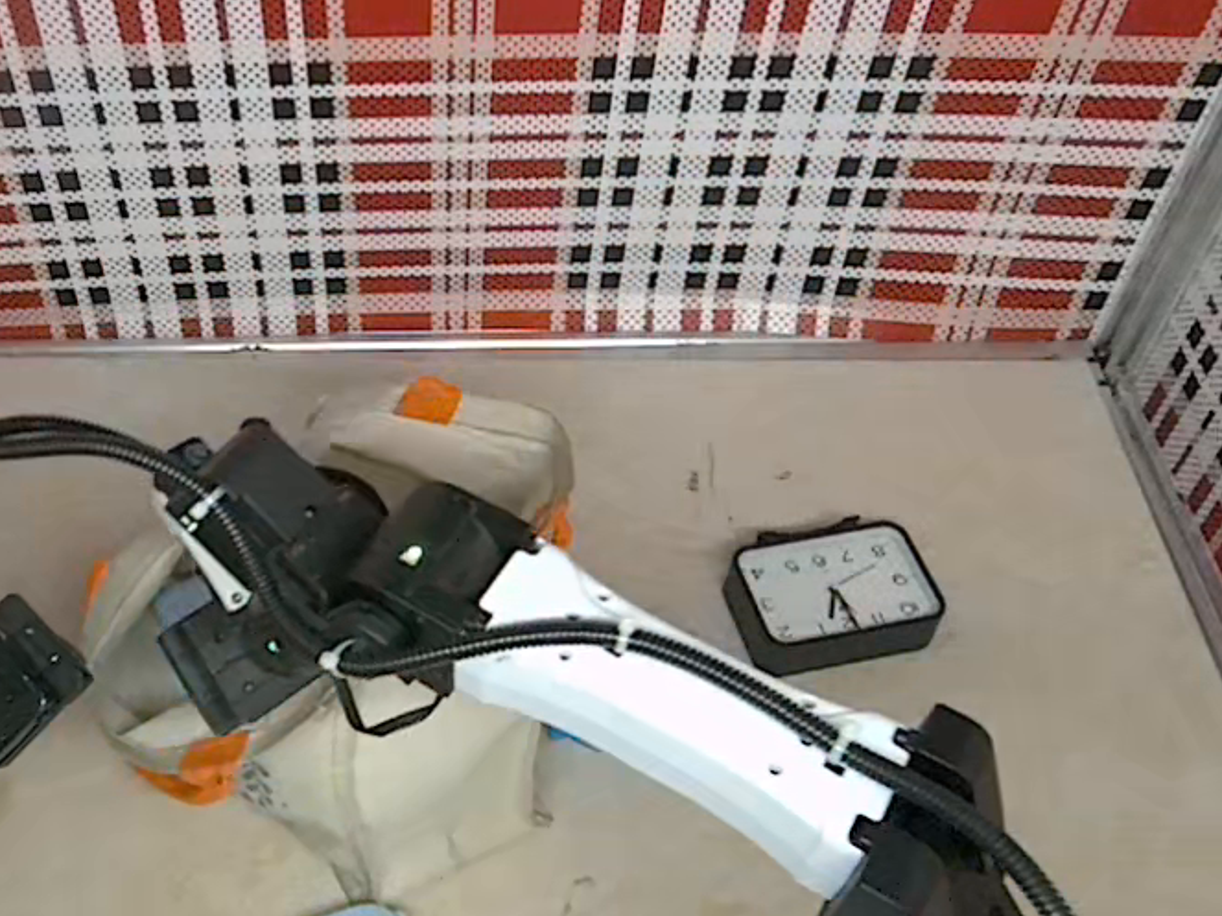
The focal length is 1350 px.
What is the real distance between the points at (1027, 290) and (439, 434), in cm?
63.5
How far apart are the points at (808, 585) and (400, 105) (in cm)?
49.6
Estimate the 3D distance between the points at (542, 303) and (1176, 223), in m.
0.539
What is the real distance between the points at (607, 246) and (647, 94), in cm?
16.7
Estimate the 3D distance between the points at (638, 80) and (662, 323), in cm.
26.6
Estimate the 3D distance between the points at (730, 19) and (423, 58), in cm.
23.7
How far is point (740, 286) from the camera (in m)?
1.253
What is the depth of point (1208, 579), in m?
1.125
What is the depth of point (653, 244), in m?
1.218
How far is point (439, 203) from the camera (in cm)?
117.4
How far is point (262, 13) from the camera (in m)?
1.019
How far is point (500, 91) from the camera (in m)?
1.085
